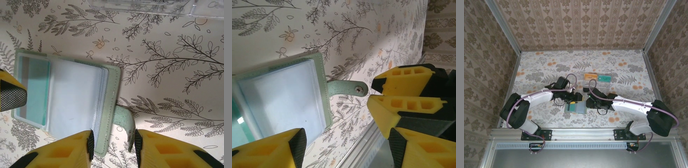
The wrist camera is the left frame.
In camera coordinates, the teal card seen at <33, 91> has a depth of 18.1 centimeters.
The wallet seen at <75, 94> appears at a camera distance of 15.9 centimeters.
The table seen at <175, 69> and point <61, 74> are 12.4 centimeters apart.
